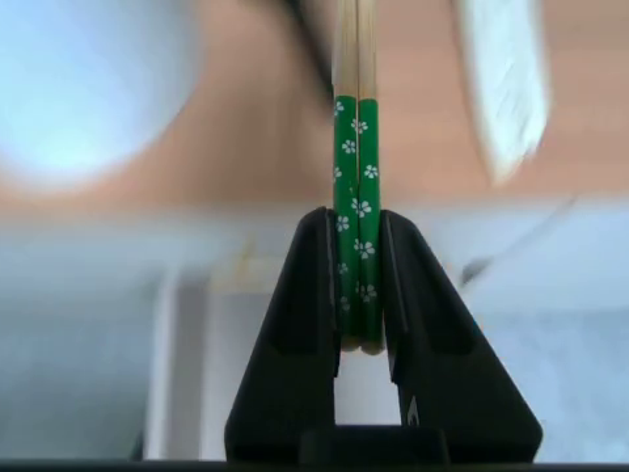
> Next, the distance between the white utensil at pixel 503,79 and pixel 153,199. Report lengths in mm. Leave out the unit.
216
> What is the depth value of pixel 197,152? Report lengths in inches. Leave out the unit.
10.0
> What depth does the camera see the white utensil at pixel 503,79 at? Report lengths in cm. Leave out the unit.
25.2
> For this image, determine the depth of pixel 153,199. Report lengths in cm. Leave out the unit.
24.6
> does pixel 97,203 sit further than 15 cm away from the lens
yes
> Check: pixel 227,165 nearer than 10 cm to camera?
no
